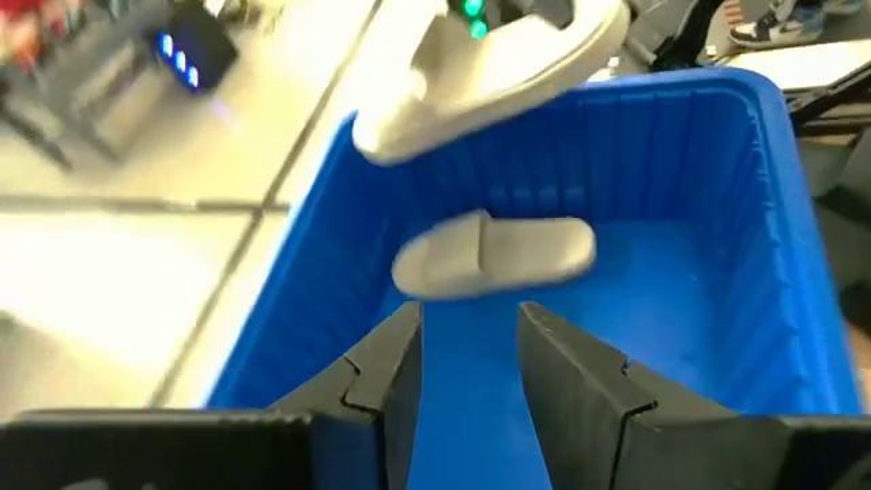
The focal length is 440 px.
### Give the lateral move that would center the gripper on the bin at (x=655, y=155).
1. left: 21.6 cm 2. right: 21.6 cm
2

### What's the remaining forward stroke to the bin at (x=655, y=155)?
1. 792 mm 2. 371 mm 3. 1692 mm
2

